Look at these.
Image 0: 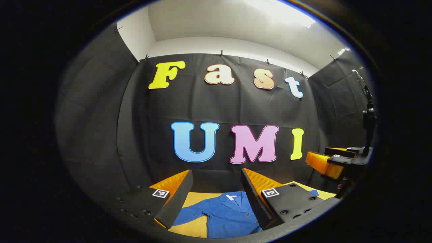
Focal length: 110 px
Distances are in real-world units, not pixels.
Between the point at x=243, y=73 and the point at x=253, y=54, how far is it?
Somewhere around 38.1cm.

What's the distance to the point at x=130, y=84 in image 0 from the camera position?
Around 69.7cm.

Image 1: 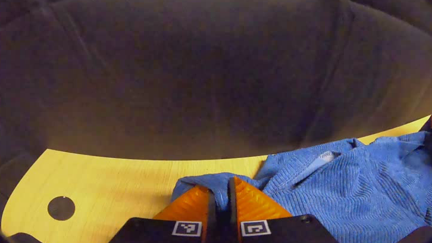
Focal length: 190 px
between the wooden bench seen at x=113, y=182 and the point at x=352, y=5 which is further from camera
The wooden bench seen at x=113, y=182 is deeper.

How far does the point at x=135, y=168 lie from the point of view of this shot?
Looks like 27.5cm.

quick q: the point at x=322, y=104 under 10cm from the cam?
no

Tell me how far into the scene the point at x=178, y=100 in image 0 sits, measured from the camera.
Roughly 74.6cm from the viewpoint.

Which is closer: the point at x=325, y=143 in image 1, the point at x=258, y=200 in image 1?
The point at x=258, y=200 in image 1, I think.

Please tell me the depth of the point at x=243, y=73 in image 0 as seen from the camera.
Approximately 77.0cm.

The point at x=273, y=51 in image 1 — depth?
Around 17.2cm.

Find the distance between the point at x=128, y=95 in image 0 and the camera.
That's 68.4cm.

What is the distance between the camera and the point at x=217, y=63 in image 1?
About 17.8cm.

